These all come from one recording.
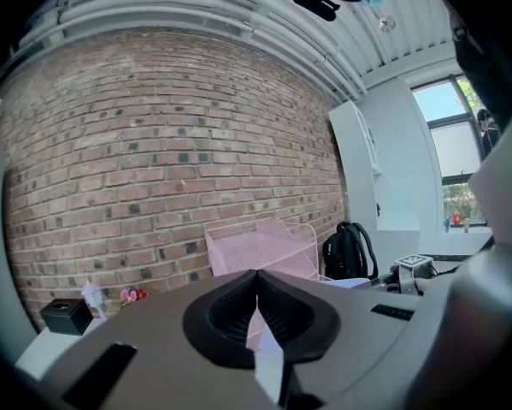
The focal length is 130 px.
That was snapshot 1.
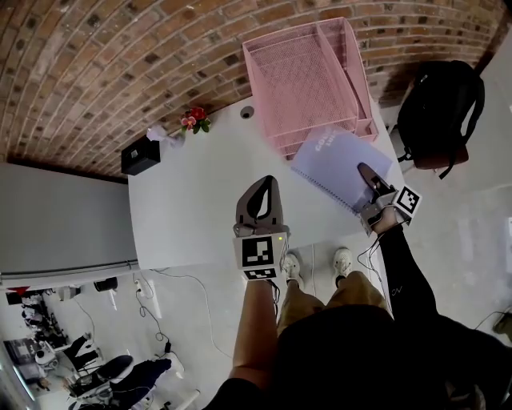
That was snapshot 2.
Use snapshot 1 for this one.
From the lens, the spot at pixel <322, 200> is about 89.9 cm away.
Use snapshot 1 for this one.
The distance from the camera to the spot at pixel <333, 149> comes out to 109.3 cm.
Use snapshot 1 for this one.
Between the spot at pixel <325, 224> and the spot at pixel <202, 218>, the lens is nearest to the spot at pixel <202, 218>.
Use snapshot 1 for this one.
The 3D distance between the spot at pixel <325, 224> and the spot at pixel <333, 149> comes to 75.1 cm.
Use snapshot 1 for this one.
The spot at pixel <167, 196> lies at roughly 41.5 cm from the camera.
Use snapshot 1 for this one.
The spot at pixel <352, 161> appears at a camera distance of 94.1 cm.
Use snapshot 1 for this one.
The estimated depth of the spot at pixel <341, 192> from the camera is 110.2 cm.
